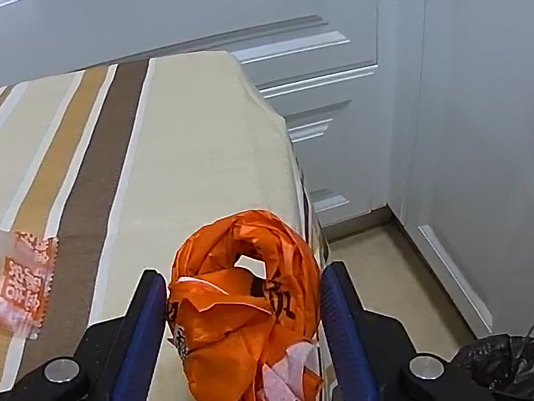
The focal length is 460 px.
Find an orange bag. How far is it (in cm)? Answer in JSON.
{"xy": [241, 328], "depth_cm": 10.2}
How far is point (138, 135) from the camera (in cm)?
29.6
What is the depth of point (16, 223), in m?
0.241
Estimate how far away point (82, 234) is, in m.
0.227
